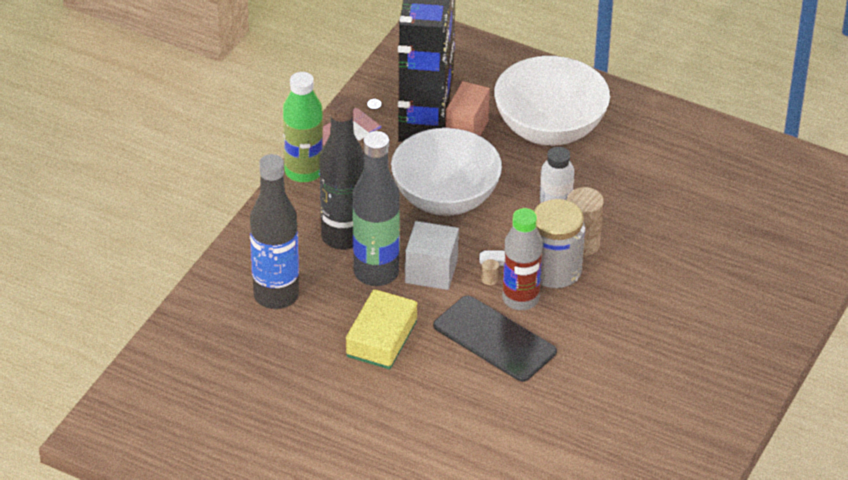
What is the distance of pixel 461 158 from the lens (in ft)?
12.010

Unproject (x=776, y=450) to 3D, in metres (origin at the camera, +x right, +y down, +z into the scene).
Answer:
(0.589, 0.352, 4.485)

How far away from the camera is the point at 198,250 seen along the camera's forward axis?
4.811 meters

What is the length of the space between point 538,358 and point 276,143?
1.694m

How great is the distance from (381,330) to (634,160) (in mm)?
502

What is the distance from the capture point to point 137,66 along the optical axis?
16.970ft

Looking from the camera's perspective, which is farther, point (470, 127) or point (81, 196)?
point (81, 196)

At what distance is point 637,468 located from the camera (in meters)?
3.292

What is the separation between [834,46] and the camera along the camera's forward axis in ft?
17.193

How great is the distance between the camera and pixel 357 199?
11.234 feet

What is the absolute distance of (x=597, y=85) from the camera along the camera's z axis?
3.734m

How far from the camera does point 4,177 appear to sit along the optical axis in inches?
194.59

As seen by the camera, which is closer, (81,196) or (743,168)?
(743,168)

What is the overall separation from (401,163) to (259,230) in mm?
313

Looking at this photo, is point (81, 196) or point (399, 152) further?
point (81, 196)

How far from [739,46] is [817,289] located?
1.778m

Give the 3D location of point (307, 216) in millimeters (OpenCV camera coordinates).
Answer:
(-156, -32, 3606)
